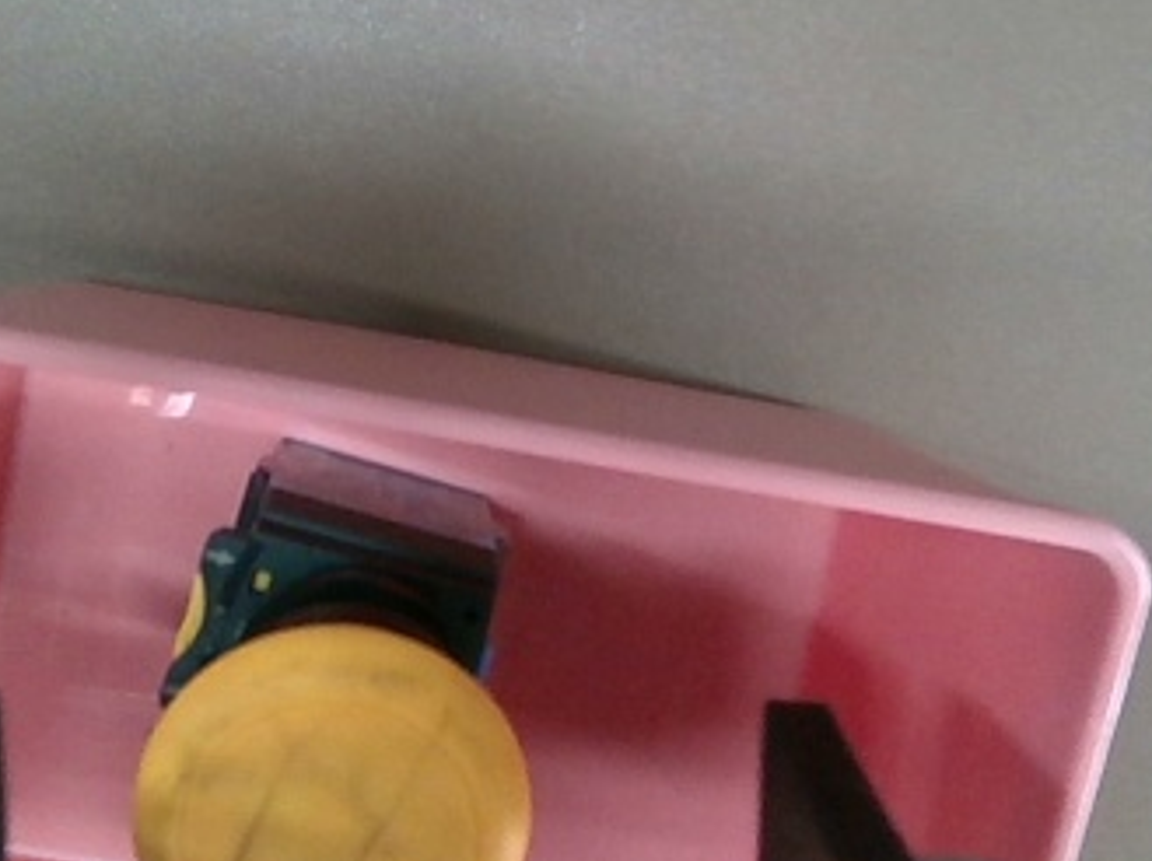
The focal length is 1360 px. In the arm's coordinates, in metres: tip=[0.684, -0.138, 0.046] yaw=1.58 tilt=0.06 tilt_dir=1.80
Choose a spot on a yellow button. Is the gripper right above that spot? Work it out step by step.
Yellow button: at (330, 785)
Where the gripper would land: (395, 740)
Error right in the image ≈ -0.006 m
Error up in the image ≈ 0.014 m (measured in the arm's xy plane; from this camera angle, the point appears below the landing spot)
Image right, in the arm's axes = (cos(yaw), sin(yaw)) = (cos(1.58), sin(1.58)) = (-0.009, 1.000)
Image up, in the arm's axes = (-sin(yaw), cos(yaw)) = (-1.000, -0.009)
Move = error right × image right + error up × image up = -0.006 × (-0.009, 1.000) + 0.014 × (-1.000, -0.009) = (-0.014, -0.006) m
New position = tip + move = (0.684, -0.138) + (-0.014, -0.006) = (0.670, -0.144) m
Length of the move = √((-0.014)² + (-0.006)²) = 0.015 m
Lined up (within 0.02 m)? 0.015 < 0.02, so yes
